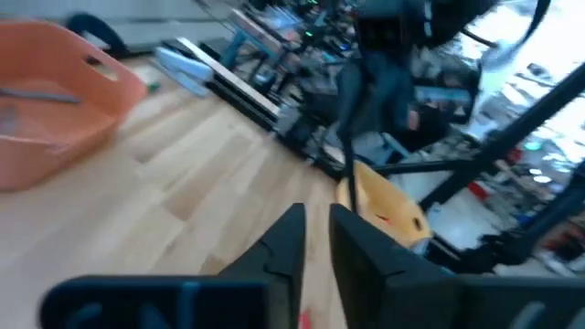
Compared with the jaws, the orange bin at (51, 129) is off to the left.
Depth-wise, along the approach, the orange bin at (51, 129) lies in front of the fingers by 0.240 metres.
